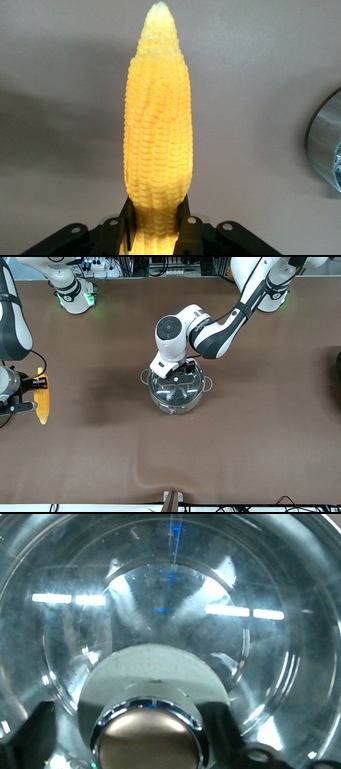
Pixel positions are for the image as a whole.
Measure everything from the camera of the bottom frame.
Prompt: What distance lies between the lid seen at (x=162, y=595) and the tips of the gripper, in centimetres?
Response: 7 centimetres

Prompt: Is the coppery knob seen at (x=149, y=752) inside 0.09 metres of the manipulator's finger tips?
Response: yes

